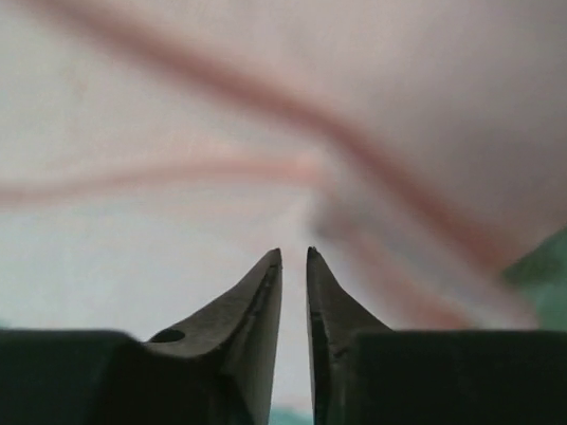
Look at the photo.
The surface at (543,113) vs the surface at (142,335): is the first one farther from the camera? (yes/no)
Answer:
No
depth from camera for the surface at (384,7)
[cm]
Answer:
Approximately 11.5 cm
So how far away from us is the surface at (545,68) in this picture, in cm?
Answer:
Approximately 11.7 cm
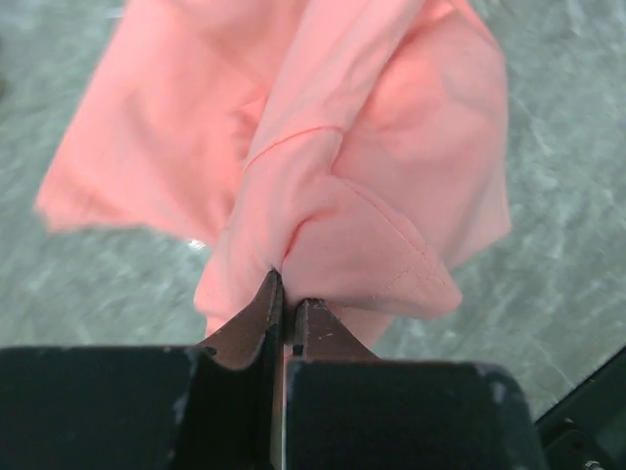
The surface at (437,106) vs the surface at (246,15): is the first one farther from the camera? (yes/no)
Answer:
No
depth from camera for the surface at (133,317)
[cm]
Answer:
Approximately 29.0 cm
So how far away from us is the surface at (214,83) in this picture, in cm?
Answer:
Approximately 24.9 cm
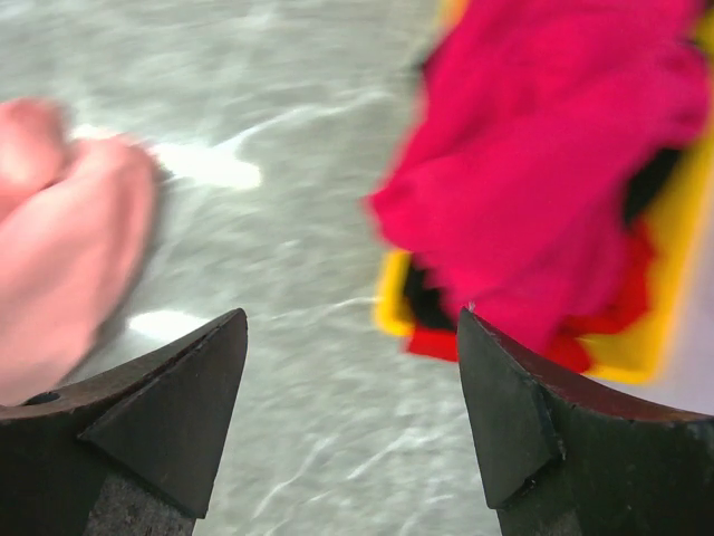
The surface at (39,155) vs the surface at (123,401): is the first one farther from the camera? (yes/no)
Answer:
Yes
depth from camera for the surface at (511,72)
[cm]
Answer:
Approximately 32.4 cm
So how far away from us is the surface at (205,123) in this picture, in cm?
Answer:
Approximately 39.8 cm
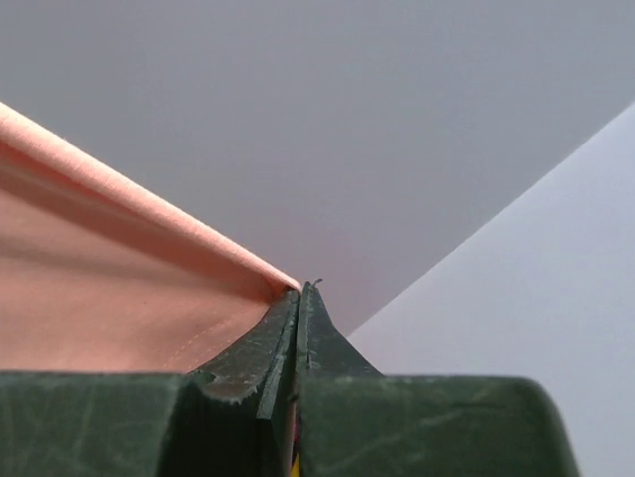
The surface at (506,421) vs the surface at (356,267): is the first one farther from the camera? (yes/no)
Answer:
No
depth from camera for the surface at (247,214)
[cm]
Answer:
Approximately 72.4 cm
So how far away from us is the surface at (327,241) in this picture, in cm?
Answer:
Approximately 73.2 cm
